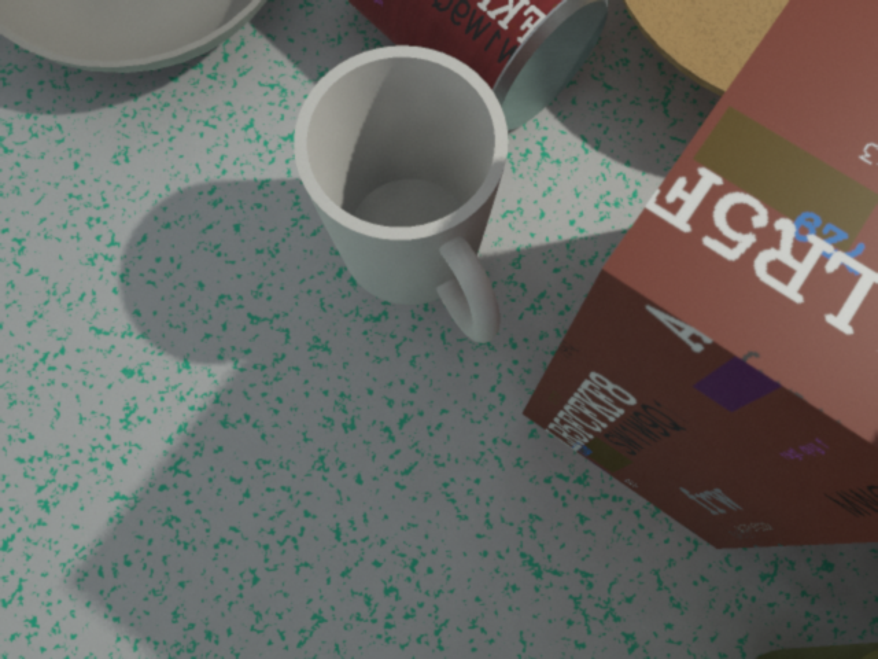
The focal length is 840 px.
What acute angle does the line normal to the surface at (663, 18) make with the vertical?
38 deg.
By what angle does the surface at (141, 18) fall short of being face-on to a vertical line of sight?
0 deg.
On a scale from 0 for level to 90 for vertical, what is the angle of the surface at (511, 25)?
27 deg.
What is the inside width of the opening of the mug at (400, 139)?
6.5cm.
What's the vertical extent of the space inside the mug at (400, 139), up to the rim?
8.7cm.
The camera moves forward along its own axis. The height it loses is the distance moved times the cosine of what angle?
15 deg.
